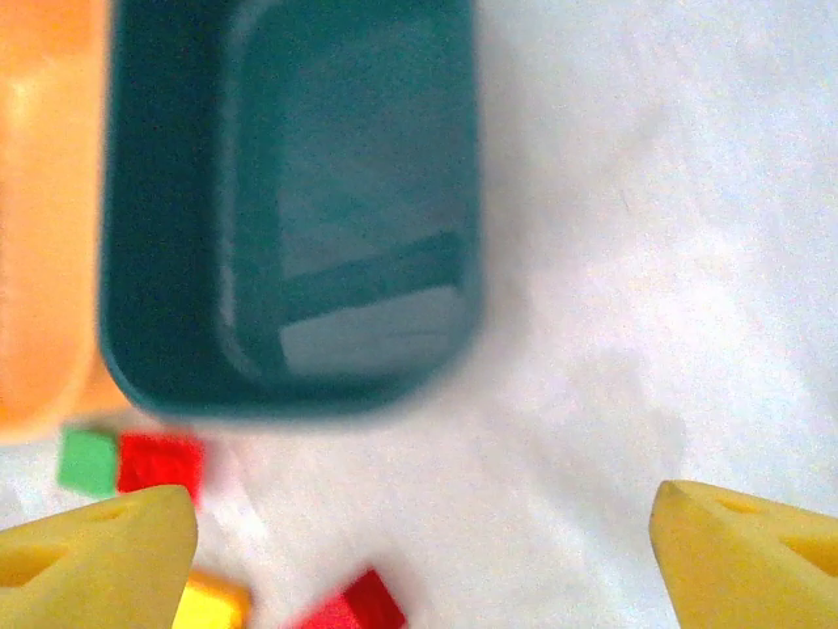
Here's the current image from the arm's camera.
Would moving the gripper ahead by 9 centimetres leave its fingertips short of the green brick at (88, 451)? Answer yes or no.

yes

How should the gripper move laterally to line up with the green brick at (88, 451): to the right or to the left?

left

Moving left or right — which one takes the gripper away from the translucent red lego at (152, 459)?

right

